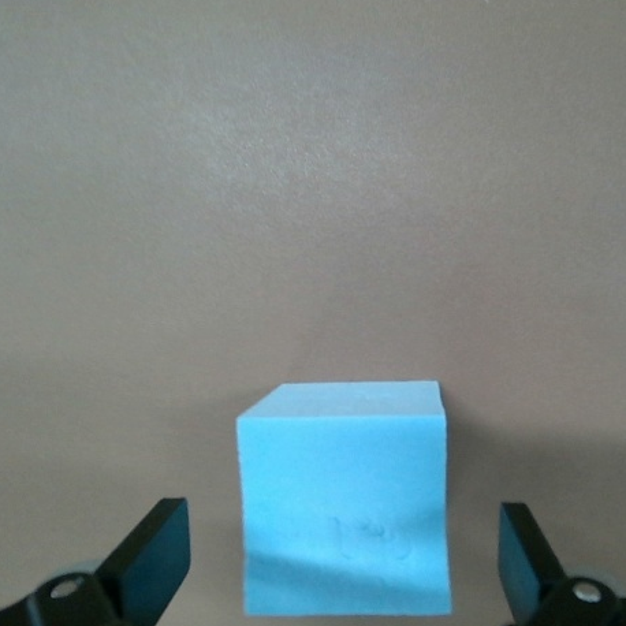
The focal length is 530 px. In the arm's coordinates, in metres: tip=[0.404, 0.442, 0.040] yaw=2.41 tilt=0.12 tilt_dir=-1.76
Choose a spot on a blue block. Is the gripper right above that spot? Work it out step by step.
Blue block: at (346, 515)
Where the gripper would land: (348, 513)
Offset right in the image ≈ 0.002 m
Offset up in the image ≈ 0.006 m
Image right, in the arm's axes = (cos(yaw), sin(yaw)) = (cos(2.41), sin(2.41)) = (-0.744, 0.668)
Image up, in the arm's axes = (-sin(yaw), cos(yaw)) = (-0.668, -0.744)
Move = offset right * image right + offset up * image up = 0.002 * (-0.744, 0.668) + 0.006 * (-0.668, -0.744) = (-0.005, -0.003) m
Target = tip + move = (0.404, 0.442) + (-0.005, -0.003) = (0.399, 0.439) m
Length of the move = sqrt((-0.005)^2 + (-0.003)^2) = 0.006 m
Lined up (within 0.02 m)? 0.006 < 0.02, so yes
